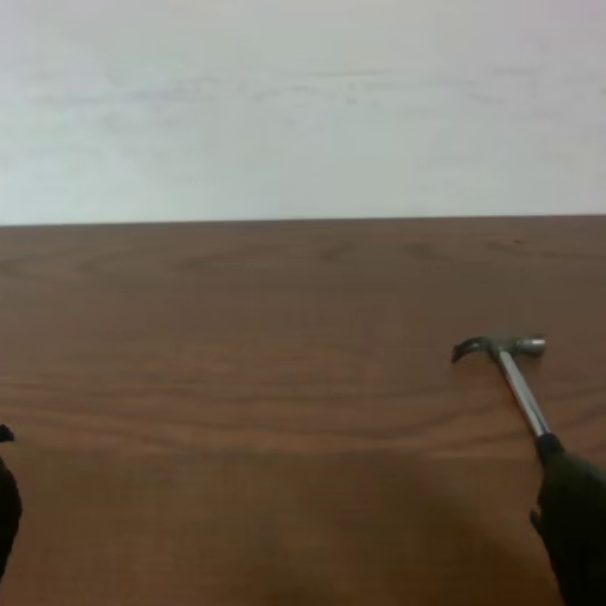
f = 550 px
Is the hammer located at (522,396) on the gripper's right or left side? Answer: Right.
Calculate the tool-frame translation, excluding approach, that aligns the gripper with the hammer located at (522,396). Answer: 15.8 cm to the right; 12.9 cm down.
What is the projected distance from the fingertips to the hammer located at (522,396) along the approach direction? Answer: 22.0 cm.
